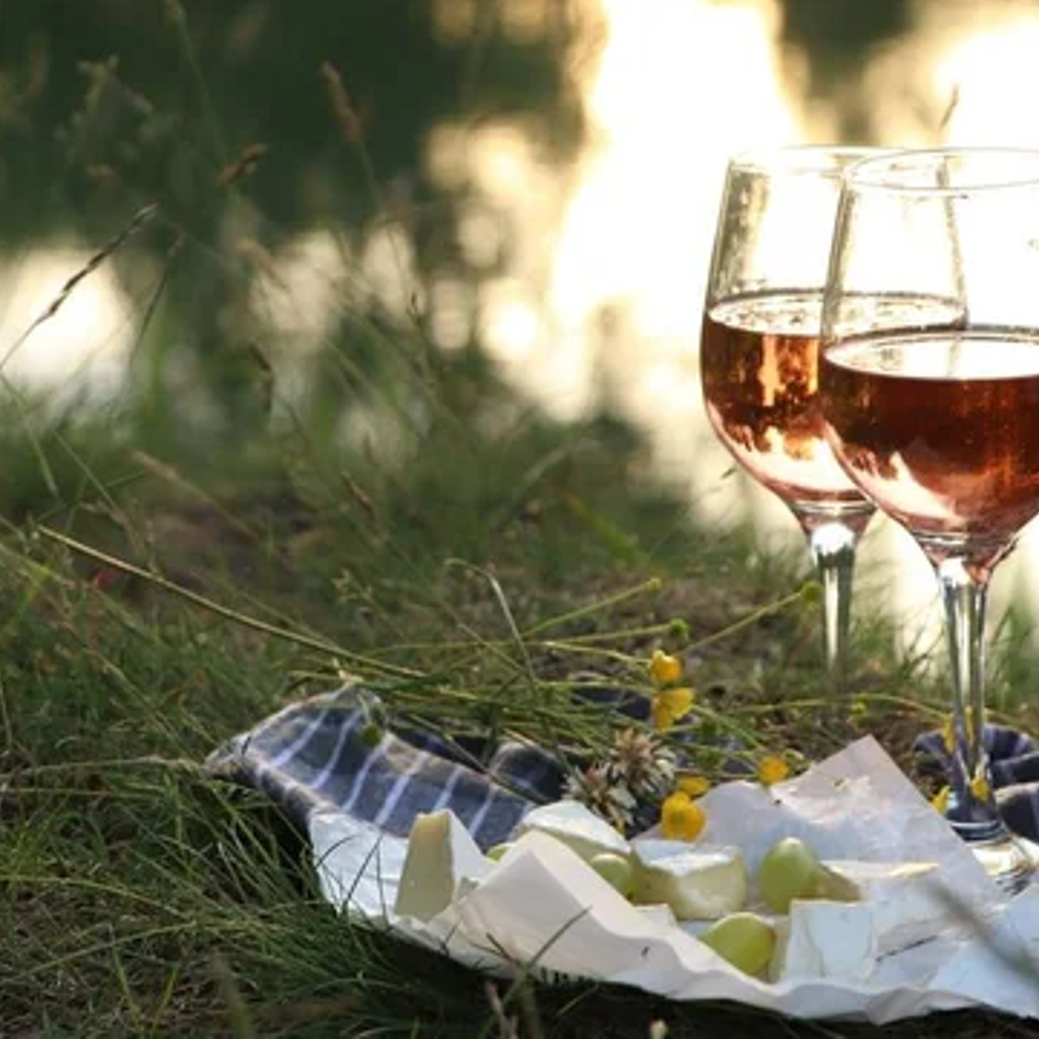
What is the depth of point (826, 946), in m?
1.82
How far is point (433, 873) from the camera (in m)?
1.85
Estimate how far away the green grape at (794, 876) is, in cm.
185.2
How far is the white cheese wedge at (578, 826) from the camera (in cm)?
187.2
